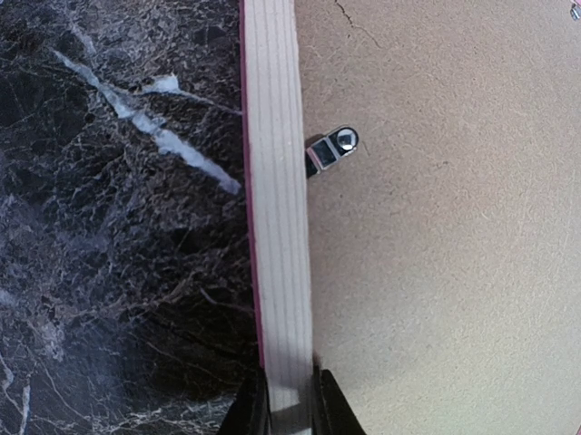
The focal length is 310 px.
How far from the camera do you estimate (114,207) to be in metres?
0.088

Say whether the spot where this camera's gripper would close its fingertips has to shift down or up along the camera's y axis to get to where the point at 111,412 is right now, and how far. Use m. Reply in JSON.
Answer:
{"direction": "down", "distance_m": 0.023}

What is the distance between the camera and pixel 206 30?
0.287 feet

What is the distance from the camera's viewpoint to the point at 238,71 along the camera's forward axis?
91mm

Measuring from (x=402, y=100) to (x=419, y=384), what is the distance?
107 mm

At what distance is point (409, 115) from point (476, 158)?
33mm

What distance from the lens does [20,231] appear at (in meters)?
0.082

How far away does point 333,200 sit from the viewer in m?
0.092

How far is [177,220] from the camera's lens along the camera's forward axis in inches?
3.65

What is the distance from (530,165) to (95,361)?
192 mm

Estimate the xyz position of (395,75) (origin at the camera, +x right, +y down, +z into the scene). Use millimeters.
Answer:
(37, -47, 91)

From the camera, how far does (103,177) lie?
87mm

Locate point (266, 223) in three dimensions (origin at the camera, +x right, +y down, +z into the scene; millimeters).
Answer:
(-4, 1, 80)

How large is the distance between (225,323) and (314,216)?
4.6cm

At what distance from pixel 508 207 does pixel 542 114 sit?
5.4cm

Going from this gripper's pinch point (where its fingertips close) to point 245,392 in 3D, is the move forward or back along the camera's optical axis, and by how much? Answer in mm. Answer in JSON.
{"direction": "back", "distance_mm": 18}

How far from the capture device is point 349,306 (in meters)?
0.096

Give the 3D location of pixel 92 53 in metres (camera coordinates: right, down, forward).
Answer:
(-0.064, -0.055, 0.081)

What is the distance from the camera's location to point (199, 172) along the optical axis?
9.3 centimetres

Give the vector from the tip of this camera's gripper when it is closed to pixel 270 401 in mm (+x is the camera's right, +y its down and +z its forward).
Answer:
(-5, -7, -21)

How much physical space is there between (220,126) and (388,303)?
0.261 feet

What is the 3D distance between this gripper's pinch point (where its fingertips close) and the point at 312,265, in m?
0.041
